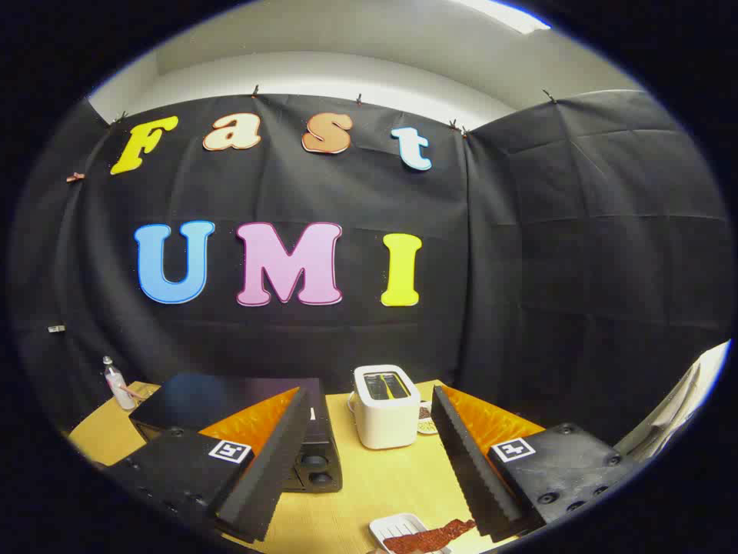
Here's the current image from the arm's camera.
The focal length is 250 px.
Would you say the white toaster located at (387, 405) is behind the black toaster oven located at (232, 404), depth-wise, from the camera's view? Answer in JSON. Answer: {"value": true}
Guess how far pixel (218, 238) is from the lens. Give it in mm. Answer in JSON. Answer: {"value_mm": 726}
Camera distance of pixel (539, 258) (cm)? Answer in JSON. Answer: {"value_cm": 82}
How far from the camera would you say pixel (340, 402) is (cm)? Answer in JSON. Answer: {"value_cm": 65}
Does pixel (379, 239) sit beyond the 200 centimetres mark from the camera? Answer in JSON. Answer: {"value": false}
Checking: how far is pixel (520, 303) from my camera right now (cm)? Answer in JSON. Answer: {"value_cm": 89}
